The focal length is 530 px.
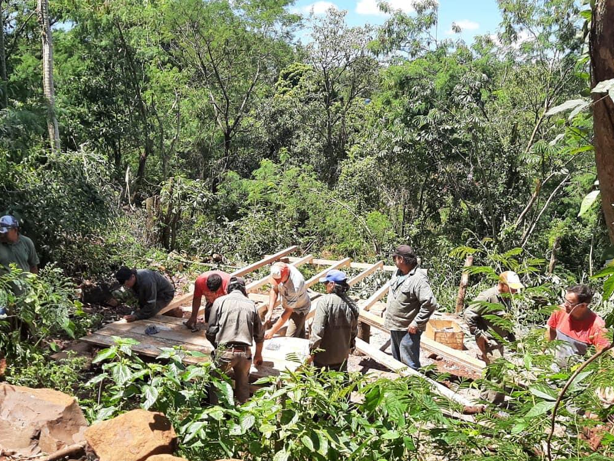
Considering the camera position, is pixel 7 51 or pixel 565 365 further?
pixel 7 51

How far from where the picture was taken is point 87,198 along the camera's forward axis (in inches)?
343

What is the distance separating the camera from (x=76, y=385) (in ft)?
16.7

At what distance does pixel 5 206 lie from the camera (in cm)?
752

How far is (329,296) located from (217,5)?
47.2 ft

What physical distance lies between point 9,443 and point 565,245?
13.0m

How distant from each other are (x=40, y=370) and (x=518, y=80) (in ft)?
44.7

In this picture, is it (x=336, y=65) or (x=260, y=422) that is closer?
(x=260, y=422)

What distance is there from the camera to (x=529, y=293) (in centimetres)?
249

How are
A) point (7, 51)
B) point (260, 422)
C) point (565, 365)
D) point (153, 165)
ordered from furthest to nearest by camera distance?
1. point (153, 165)
2. point (7, 51)
3. point (565, 365)
4. point (260, 422)

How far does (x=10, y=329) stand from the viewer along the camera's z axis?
504 centimetres

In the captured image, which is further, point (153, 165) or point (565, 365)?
point (153, 165)

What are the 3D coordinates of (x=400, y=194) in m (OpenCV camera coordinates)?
(2.46, -0.95, 13.97)

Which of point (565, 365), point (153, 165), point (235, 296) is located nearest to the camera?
point (565, 365)

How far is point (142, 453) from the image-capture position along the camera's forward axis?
2969 millimetres

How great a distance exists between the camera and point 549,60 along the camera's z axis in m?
13.3

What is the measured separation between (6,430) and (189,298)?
3.64 meters

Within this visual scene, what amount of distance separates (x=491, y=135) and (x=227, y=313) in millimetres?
9974

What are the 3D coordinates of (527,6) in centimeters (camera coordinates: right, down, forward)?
(553, -562, 1329)

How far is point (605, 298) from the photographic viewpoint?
185 centimetres

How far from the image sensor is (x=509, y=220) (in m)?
13.4

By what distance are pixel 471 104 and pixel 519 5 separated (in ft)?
11.5

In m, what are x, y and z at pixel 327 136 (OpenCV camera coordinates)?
(0.74, -3.44, 19.36)
